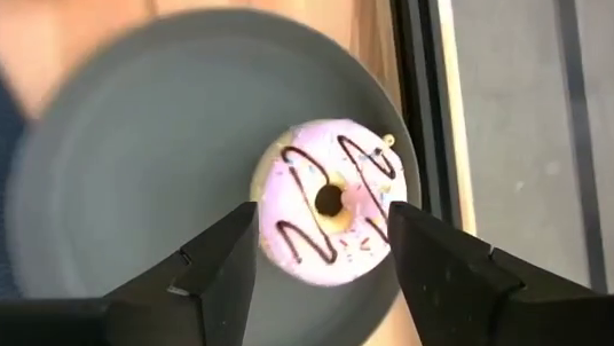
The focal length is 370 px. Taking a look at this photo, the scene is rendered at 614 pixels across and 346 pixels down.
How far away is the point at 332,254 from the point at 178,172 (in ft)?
0.30

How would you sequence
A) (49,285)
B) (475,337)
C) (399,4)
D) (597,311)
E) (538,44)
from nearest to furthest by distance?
(597,311) < (475,337) < (49,285) < (399,4) < (538,44)

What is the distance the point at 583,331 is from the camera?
0.150 feet

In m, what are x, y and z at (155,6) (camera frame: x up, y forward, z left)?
(0.087, 0.189, 0.080)

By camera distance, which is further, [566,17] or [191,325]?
[566,17]

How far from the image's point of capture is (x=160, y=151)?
191mm

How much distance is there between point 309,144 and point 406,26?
3.75 inches

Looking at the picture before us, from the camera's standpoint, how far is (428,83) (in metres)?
0.21

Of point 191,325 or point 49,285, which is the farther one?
point 49,285

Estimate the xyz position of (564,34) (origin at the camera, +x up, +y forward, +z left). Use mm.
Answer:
(487, 1309, -905)

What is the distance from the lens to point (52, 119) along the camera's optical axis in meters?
0.16

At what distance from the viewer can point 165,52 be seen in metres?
0.18

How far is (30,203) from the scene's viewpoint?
162 mm

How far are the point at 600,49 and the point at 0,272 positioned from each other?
1.75 meters

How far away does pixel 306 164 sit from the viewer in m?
0.18

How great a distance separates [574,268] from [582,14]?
35.58 inches

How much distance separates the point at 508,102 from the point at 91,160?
1.34m

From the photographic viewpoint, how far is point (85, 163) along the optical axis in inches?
7.10

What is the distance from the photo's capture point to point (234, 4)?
0.20 metres

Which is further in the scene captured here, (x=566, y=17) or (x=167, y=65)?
(x=566, y=17)

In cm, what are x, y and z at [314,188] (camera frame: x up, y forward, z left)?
(-0.7, 18.0, -0.3)

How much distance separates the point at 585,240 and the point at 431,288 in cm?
158.1

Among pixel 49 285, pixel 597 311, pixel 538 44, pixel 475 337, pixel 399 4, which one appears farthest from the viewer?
pixel 538 44
